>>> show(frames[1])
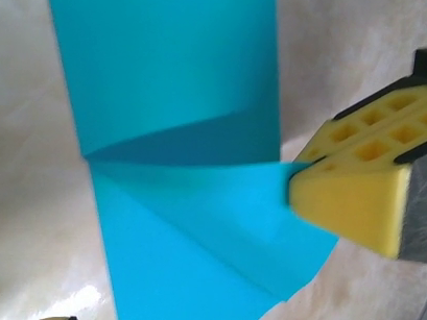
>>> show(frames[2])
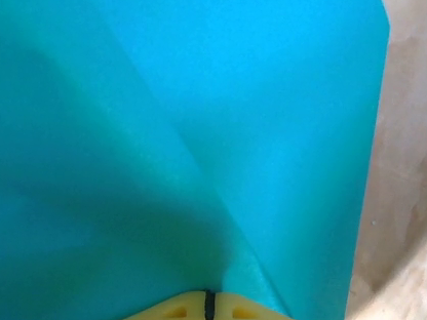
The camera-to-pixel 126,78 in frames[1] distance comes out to 5.1 inches.
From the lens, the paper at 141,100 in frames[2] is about 2.8 inches away.
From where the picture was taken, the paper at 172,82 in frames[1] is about 5.7 inches away.
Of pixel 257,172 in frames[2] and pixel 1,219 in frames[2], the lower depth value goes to pixel 1,219 in frames[2].
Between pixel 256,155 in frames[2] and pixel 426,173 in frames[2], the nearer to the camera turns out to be pixel 256,155 in frames[2].
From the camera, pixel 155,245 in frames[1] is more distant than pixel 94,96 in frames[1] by 0.8 inches.
